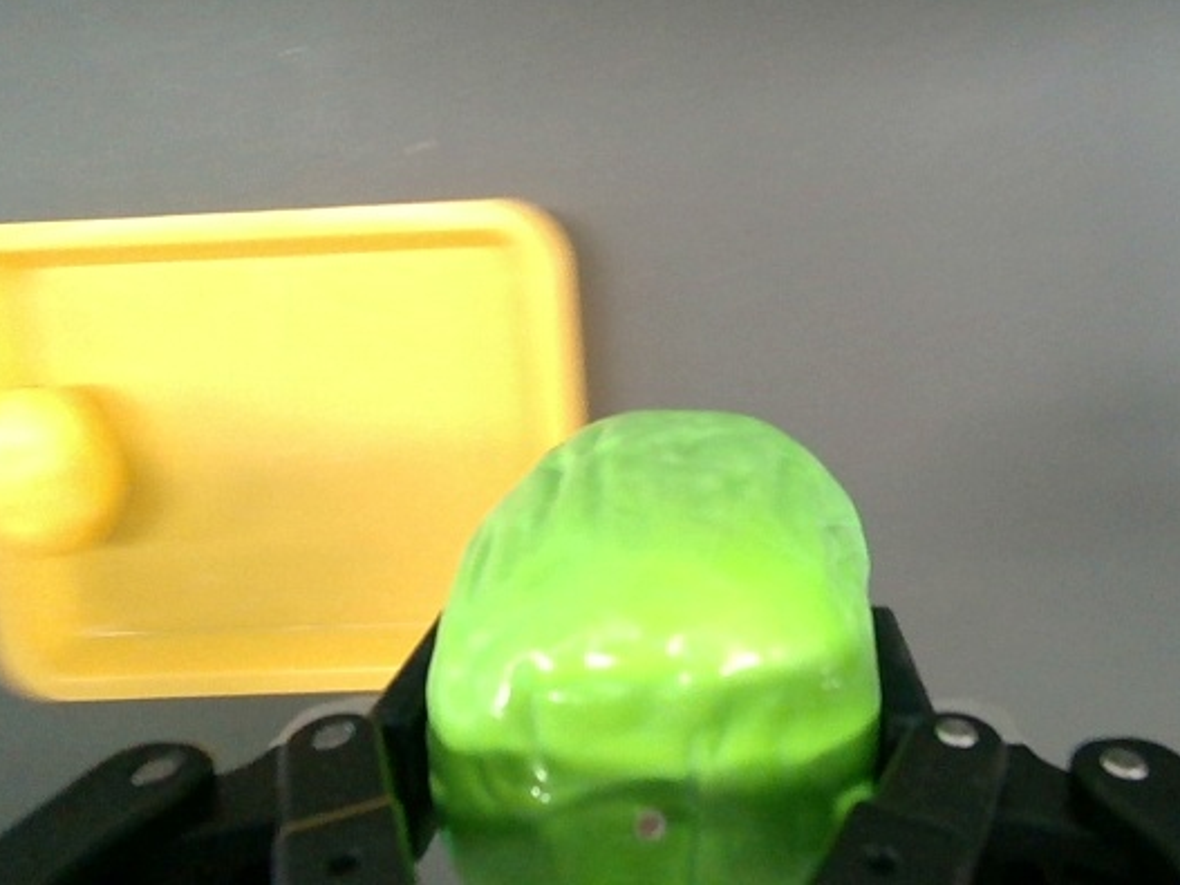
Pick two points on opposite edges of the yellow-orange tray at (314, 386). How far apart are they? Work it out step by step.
True size ≈ 26.2 cm
Edges: (276, 214), (290, 691)
Size in the image = √((290 - 276)² + (691 - 214)²) = 477 px
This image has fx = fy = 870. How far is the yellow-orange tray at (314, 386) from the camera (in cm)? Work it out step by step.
Depth = focal length · true size / size in the image = 870 · 26.2 / 477 = 47.8 cm
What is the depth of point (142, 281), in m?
0.468
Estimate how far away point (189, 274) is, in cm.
46.7
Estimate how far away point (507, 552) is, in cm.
11.3
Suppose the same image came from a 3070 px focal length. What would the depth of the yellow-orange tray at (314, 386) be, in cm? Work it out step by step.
Depth = focal length · true size / size in the image = 3070 · 26.2 / 477 = 168.6 cm
